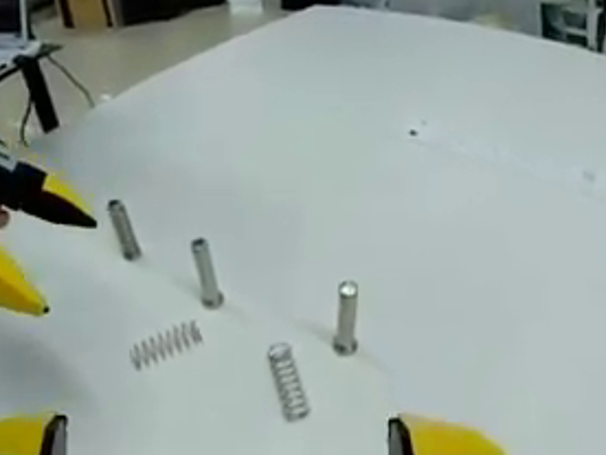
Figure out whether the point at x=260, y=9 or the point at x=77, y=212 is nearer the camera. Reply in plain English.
Between the point at x=77, y=212 and the point at x=260, y=9, the one more in the foreground is the point at x=77, y=212.
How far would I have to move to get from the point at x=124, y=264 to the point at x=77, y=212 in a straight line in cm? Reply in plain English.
Measured point to point, the point at x=124, y=264 and the point at x=77, y=212 are 10.5 cm apart.
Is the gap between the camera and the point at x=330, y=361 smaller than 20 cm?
nope
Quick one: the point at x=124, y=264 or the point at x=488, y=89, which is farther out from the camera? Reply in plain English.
As for the point at x=488, y=89 and the point at x=124, y=264, the farther away is the point at x=488, y=89.
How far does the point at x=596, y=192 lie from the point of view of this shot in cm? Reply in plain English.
The camera sees the point at x=596, y=192 at a depth of 43.5 cm.
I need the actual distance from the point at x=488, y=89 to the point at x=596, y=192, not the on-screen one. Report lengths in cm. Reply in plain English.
The point at x=488, y=89 and the point at x=596, y=192 are 27.8 cm apart.
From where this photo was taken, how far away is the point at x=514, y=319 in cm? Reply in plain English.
The depth of the point at x=514, y=319 is 31.7 cm.
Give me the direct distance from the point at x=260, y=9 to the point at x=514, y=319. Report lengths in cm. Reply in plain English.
Straight-line distance, the point at x=260, y=9 to the point at x=514, y=319: 497.3 cm.
